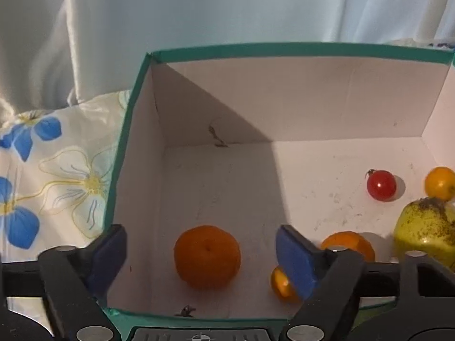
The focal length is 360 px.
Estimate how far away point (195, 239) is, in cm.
23.3
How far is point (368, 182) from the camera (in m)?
0.281
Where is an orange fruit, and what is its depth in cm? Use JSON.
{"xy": [207, 255], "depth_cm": 22.5}
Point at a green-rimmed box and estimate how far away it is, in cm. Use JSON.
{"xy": [250, 139], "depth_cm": 33.8}
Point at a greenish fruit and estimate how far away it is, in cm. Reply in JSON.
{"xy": [430, 225], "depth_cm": 20.3}
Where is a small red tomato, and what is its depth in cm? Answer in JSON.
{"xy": [383, 186], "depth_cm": 27.1}
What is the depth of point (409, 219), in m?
0.220
